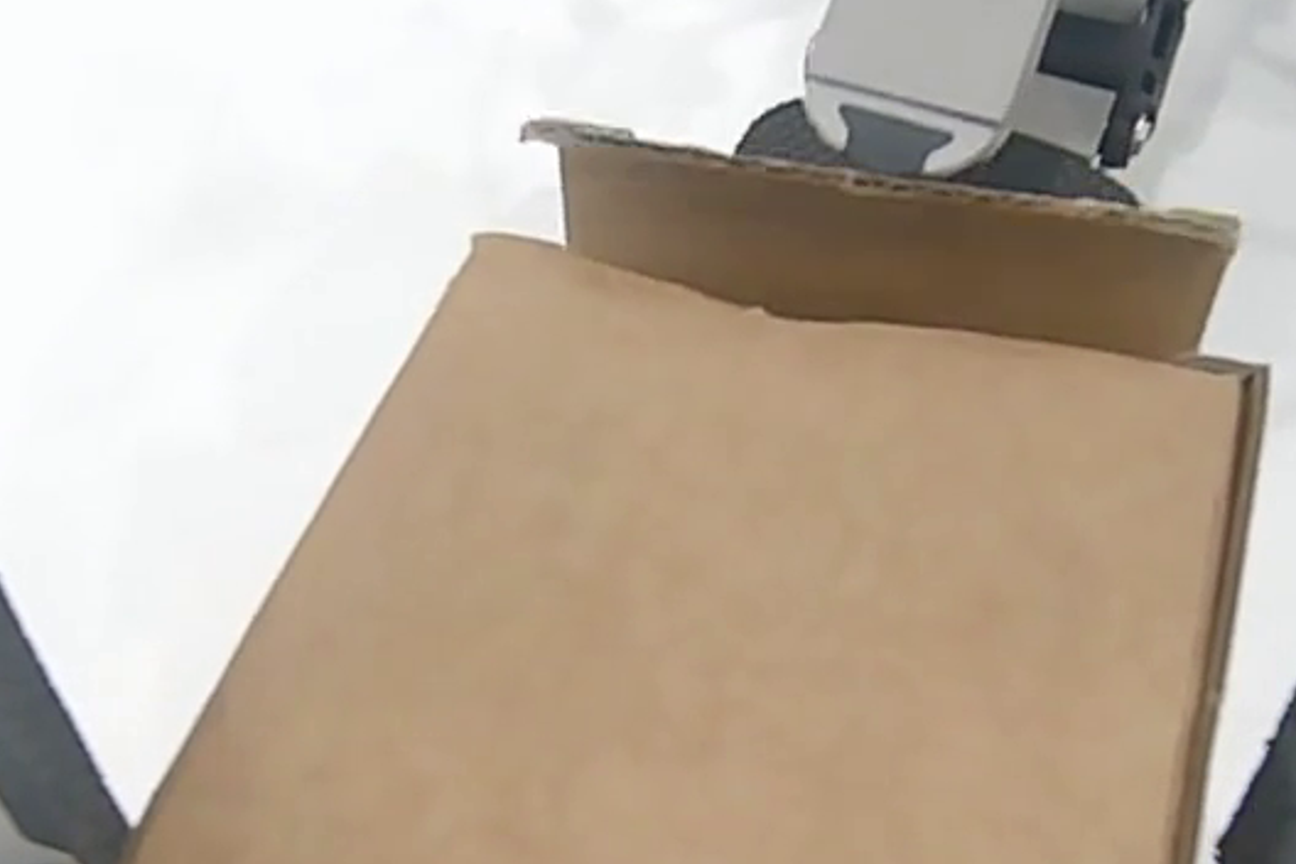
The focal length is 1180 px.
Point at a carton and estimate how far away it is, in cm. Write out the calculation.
Location: (715, 708)
Opposite edges: (232, 660), (1196, 832)
Span in pixels = sqrt((1196 - 232)^2 + (832 - 660)^2) = 979 px
Real span ≈ 8.5 cm
Distance = focal length * real span / span in pixels = 1180 * 8.5 / 979 = 10.2 cm
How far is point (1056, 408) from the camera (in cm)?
11.0
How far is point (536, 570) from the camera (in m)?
0.105
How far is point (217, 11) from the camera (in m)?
0.298
